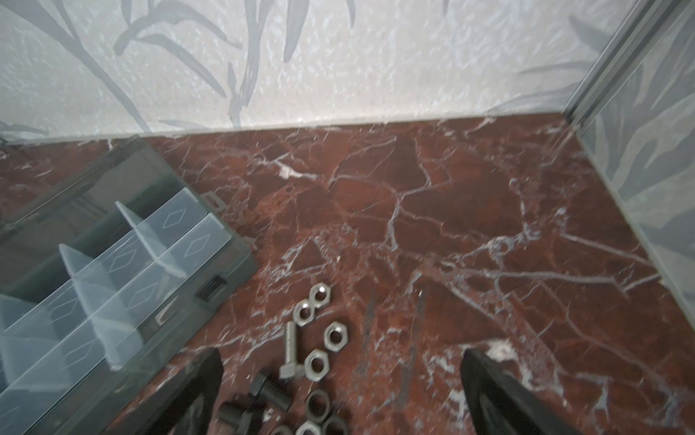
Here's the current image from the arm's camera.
Prompt: Write the position of the silver nut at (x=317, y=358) relative to the camera as x, y, z, in inches, using the axes x right, y down, z forward.
Response: (-0.9, 5.3, 10.0)

Prompt: Relative to the gripper's fingertips, what are the x, y and z of the dark screw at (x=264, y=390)? Camera axes x right, y down, z forward; units inches.
Response: (-2.7, 3.9, 5.2)

